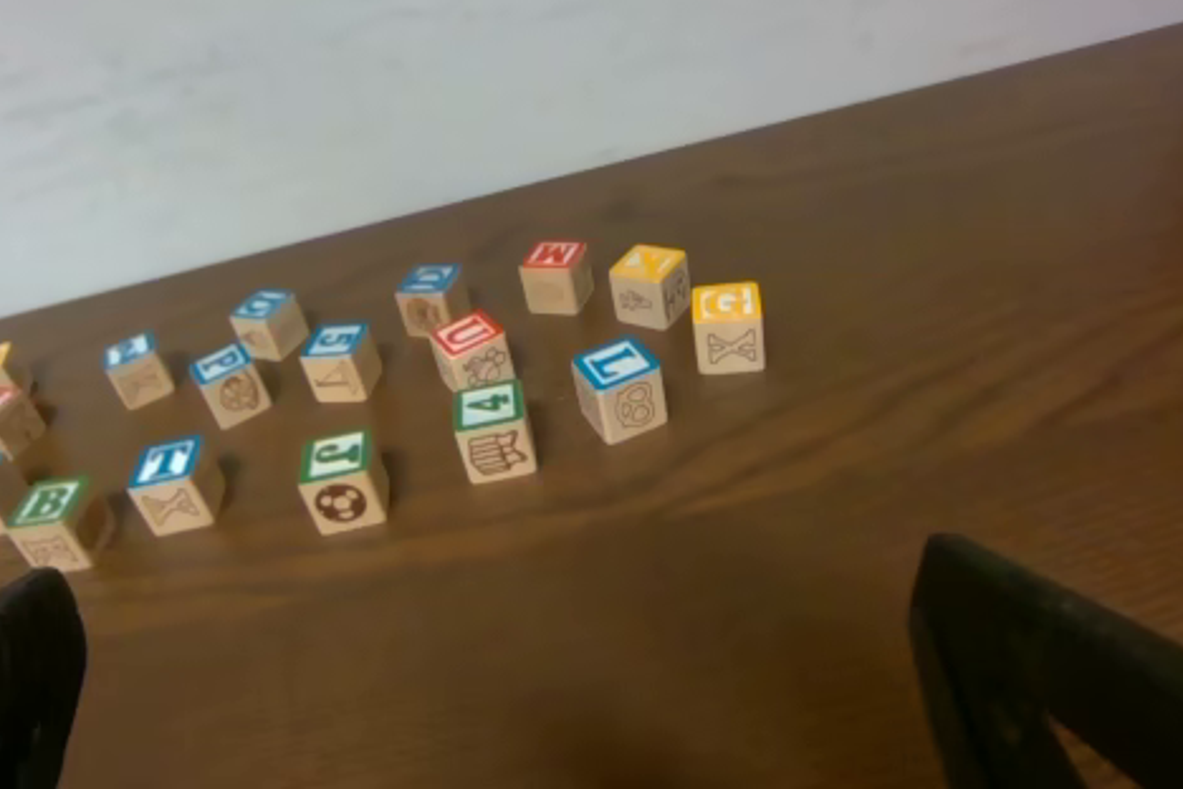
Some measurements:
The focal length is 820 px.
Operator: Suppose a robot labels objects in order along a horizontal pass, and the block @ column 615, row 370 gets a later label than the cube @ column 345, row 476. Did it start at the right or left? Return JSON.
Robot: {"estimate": "left"}
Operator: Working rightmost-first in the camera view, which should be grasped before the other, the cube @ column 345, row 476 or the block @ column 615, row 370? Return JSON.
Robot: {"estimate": "the block"}
